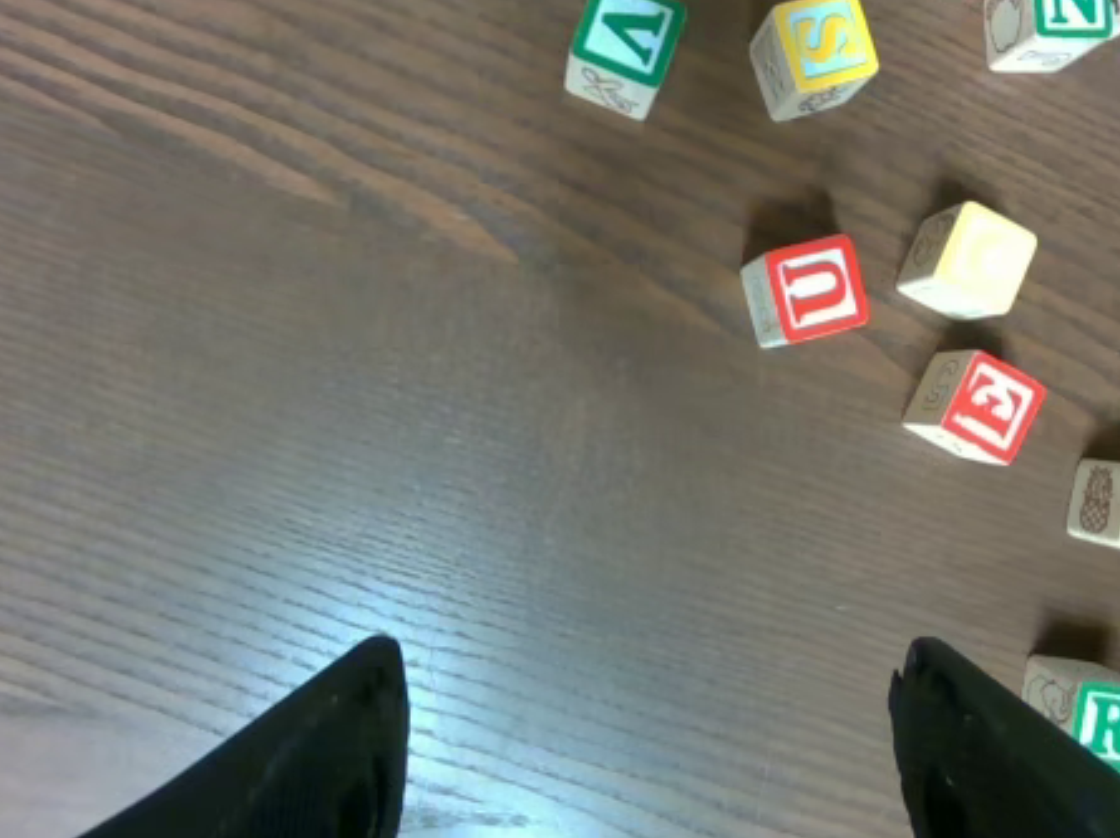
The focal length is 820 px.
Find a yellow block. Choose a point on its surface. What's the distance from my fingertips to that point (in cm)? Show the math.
Where the fingertips would meet: pixel (637, 686), depth ≈ 9.5 cm
Yellow block: pixel (821, 21), depth ≈ 26.4 cm
Forward = object depth - fingertip depth = 26.4 - 9.5 = 16.9 cm
Right of the fingertips ≈ 5.8 cm
Down from the fingertips ≈ -15.5 cm
Distance = sqrt(forward^2 + right^2 + down^2) = sqrt(16.9^2 + 5.8^2 + (-15.5)^2) = 23.7 cm
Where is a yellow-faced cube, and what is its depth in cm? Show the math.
Location: (972, 252)
Opposite edges: (943, 312), (993, 213)
Size in pixels = sqrt((993 - 943)^2 + (312 - 213)^2) = 111 px
Real size ≈ 3.6 cm
Depth = focal length * real size / size in pixels = 820 * 3.6 / 111 = 26.6 cm
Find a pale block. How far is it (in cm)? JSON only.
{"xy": [1050, 13], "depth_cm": 27.6}
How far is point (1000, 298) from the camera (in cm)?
27.4
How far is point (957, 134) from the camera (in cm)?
30.4
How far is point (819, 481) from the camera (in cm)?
29.6
